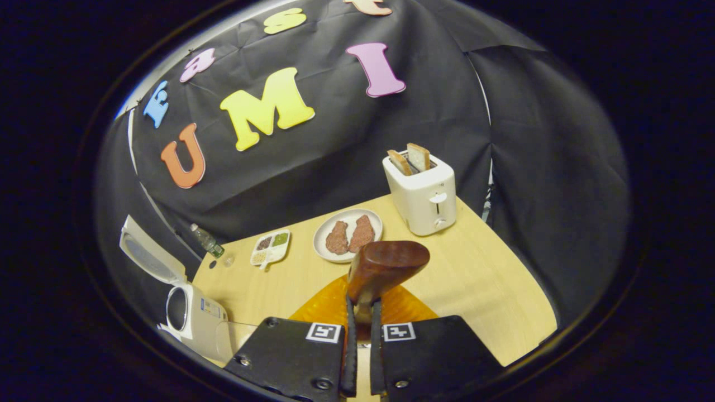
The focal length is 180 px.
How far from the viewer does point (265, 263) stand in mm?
480

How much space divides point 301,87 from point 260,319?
86.2 cm

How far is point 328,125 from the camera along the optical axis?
2.022ft

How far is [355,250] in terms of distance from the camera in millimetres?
430

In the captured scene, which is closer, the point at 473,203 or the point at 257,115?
the point at 257,115

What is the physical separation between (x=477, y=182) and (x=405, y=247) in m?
0.94

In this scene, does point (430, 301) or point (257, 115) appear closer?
point (430, 301)

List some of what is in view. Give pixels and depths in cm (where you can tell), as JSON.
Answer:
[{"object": "divided seasoning dish", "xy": [271, 247], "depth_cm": 54.6}, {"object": "small bottle", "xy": [206, 240]}, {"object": "dark wooden spoon", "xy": [385, 265], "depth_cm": 6.6}, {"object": "wooden table", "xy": [491, 290], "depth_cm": 22.5}, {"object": "cooker", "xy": [192, 312]}]

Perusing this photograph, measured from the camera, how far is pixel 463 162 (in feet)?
2.39

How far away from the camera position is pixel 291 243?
0.55 m

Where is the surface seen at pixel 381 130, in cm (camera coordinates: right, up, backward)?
(8.6, 32.8, -64.9)

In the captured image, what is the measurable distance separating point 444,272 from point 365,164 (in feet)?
1.80

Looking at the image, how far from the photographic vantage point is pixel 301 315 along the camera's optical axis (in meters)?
0.08

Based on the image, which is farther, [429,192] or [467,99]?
[467,99]

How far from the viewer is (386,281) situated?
0.07 meters

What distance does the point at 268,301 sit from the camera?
36.0 centimetres

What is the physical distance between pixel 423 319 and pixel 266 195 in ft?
2.55

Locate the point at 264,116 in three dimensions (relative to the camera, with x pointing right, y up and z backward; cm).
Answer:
(-37.4, 39.2, -55.6)
